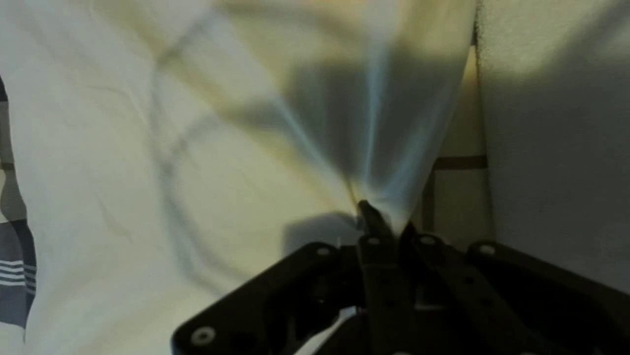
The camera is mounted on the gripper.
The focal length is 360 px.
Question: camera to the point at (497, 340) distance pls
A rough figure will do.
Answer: It's roughly 74 millimetres from the lens.

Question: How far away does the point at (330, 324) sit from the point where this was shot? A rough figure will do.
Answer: It's roughly 123 millimetres from the lens.

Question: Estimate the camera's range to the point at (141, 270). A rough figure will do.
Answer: That's 270 millimetres.

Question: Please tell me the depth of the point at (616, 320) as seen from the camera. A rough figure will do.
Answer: Maybe 90 millimetres.

